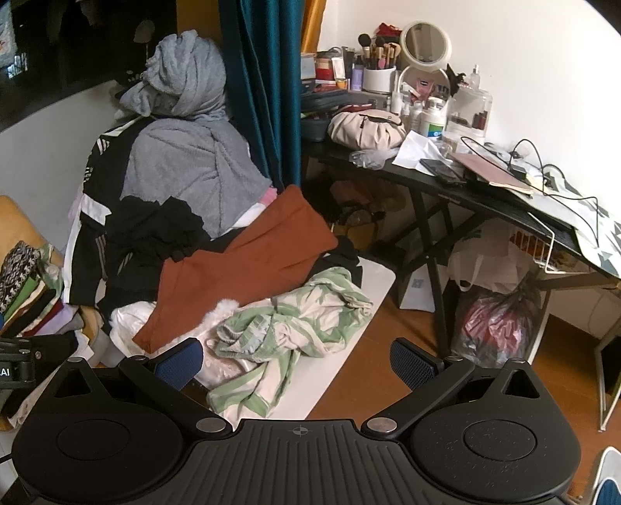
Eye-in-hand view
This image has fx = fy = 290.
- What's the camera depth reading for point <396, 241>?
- about 127.5 cm
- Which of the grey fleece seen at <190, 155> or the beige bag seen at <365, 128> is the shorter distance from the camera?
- the grey fleece
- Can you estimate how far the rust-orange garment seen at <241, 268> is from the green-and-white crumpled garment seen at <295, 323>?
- about 18.8 cm
